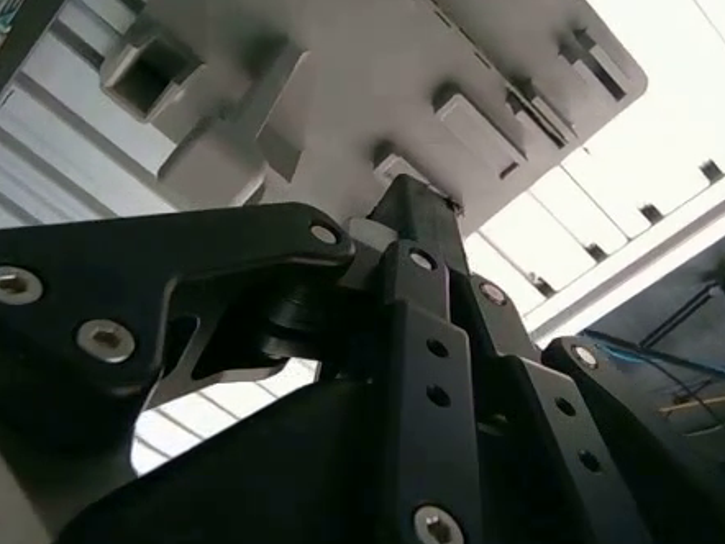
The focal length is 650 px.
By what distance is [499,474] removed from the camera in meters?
0.09

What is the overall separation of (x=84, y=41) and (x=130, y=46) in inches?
2.46

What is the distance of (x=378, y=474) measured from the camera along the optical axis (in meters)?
0.07

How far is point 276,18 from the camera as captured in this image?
0.33 meters

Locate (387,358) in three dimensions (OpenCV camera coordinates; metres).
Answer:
(0.004, 0.012, 0.092)

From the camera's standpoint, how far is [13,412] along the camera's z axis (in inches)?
2.87

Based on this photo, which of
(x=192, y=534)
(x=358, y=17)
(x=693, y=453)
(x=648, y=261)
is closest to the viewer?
(x=192, y=534)

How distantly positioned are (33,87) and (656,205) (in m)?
0.36

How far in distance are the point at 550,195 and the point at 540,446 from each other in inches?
12.27

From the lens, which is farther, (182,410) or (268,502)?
(182,410)

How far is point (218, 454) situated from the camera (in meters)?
0.07

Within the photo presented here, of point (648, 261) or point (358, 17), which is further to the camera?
point (648, 261)

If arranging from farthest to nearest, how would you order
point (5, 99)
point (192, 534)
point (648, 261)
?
point (648, 261)
point (5, 99)
point (192, 534)

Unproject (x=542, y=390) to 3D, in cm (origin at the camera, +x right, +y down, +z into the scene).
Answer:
(2.7, 1.8, 9.8)

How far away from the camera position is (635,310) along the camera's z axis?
1.39 m

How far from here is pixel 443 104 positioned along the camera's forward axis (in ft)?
1.10

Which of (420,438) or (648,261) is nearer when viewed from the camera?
(420,438)

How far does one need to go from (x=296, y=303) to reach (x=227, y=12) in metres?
0.26

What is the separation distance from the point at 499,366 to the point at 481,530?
0.04 m

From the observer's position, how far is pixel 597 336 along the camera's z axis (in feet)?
4.43

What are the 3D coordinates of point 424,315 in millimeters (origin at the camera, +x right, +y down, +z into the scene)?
(10, 7, 104)

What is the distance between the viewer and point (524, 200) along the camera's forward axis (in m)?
0.38

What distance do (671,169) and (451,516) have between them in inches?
13.83
